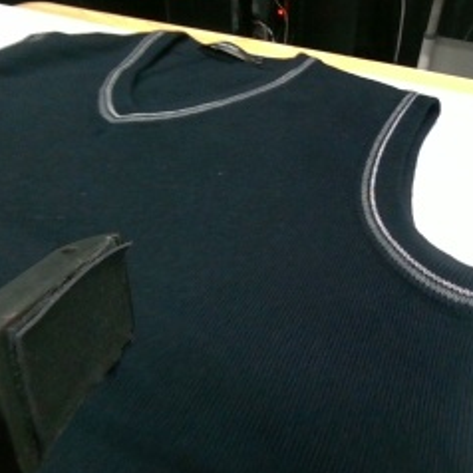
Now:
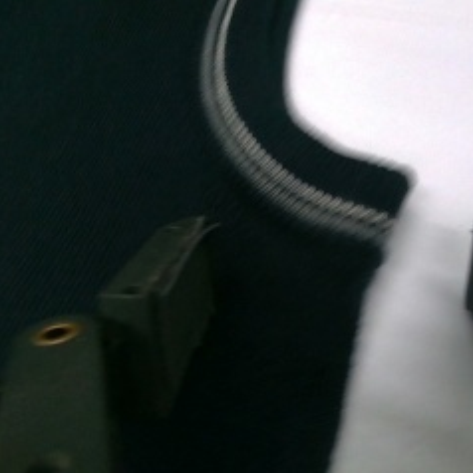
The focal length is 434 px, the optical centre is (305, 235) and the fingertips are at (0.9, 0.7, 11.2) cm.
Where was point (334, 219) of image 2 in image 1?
[468, 299]
